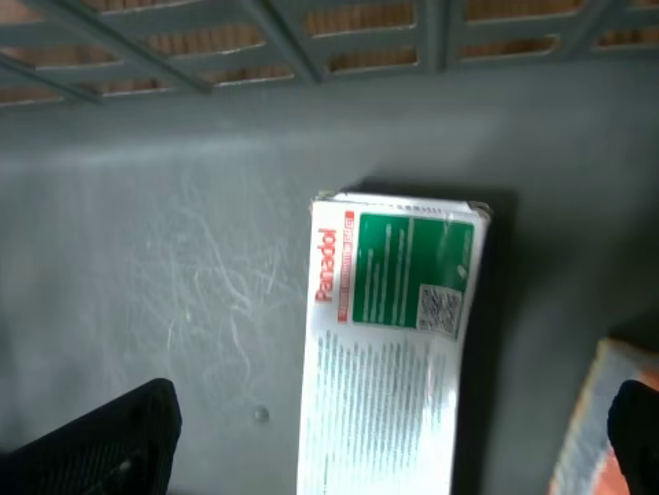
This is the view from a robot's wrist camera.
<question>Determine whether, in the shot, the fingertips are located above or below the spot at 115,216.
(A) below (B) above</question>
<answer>(A)</answer>
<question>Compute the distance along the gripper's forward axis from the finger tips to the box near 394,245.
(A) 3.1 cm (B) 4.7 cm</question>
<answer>(B)</answer>
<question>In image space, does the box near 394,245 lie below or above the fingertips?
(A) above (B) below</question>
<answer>(A)</answer>
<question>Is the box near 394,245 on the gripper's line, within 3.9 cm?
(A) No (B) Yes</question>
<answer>(B)</answer>
